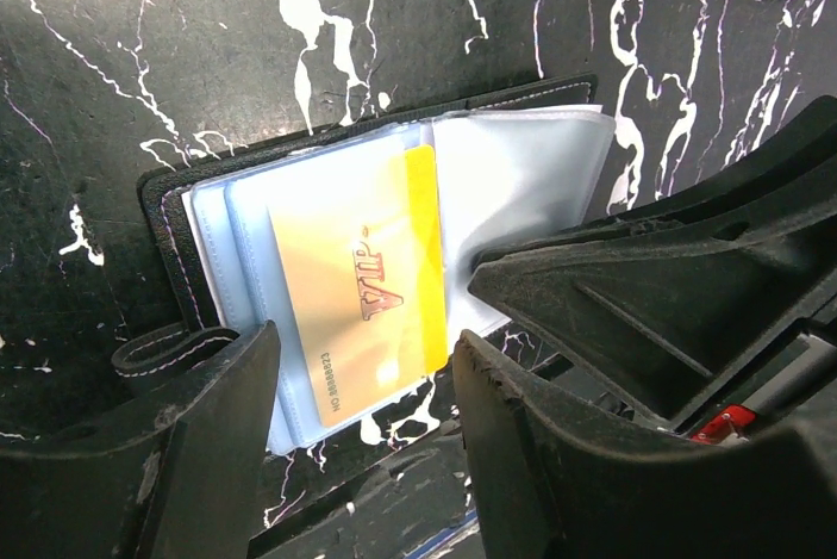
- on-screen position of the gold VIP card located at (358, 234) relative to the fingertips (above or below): above
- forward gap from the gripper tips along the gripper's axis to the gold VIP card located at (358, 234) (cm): 2.6
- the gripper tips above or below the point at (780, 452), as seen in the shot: above
